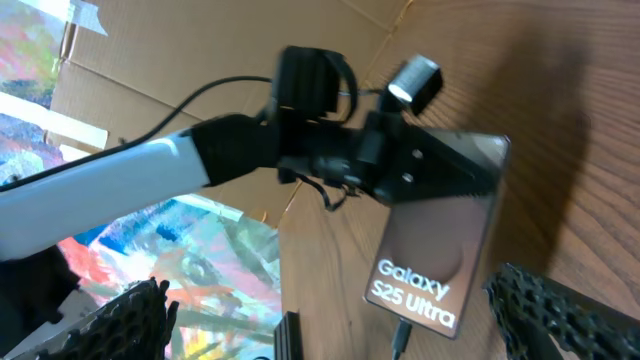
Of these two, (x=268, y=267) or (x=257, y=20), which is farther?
(x=268, y=267)

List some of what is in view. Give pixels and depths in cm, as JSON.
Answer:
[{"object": "phone", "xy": [440, 264], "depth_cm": 25.4}]

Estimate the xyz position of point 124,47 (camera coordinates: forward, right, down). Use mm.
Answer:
(712, -426, -290)

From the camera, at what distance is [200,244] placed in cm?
98.4

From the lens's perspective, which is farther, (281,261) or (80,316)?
(281,261)

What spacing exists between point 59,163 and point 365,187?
88.8cm

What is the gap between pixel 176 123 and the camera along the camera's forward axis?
79.6 centimetres

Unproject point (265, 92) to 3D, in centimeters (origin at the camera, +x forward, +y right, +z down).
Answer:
(78.2, -12.4, -20.7)

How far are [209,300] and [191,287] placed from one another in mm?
81

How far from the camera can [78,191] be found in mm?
260

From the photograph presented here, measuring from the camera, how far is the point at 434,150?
256mm

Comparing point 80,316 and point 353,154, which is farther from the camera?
point 80,316

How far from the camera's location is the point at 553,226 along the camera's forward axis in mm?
257

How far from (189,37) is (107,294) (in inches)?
33.62

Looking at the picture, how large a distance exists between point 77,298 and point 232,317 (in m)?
0.902

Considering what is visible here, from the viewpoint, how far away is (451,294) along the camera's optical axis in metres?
0.244

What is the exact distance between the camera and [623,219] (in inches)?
8.60

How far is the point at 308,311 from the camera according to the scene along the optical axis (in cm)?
57.8
